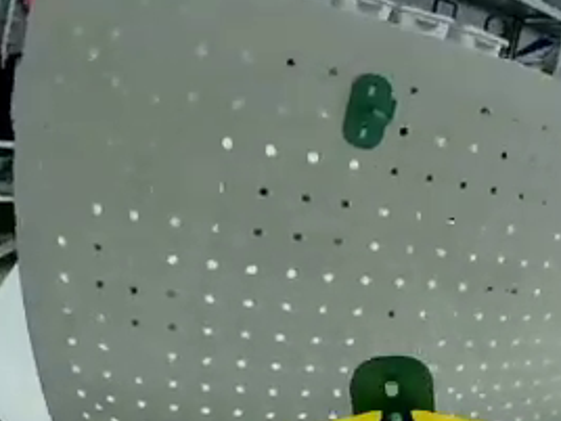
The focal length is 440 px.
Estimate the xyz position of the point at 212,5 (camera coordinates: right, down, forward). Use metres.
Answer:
(-0.043, -0.113, 0.230)

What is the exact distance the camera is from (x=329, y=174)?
269 millimetres

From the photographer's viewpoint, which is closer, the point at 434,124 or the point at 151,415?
the point at 434,124

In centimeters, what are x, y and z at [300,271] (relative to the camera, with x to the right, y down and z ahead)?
(1.3, 4.0, 29.0)

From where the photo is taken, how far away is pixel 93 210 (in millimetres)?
265

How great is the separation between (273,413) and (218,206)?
177mm

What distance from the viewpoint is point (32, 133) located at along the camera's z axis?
0.246 m

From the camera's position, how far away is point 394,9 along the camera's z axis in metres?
2.073

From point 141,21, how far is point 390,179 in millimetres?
180

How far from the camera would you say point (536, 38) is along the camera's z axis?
8.867 feet

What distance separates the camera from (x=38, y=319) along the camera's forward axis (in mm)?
288

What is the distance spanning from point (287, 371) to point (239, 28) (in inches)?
9.34

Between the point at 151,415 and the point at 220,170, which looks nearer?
the point at 220,170

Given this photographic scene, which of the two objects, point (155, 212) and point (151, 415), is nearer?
point (155, 212)

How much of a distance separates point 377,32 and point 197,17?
0.344ft

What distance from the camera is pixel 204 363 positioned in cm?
30.9

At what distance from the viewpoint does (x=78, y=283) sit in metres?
0.281
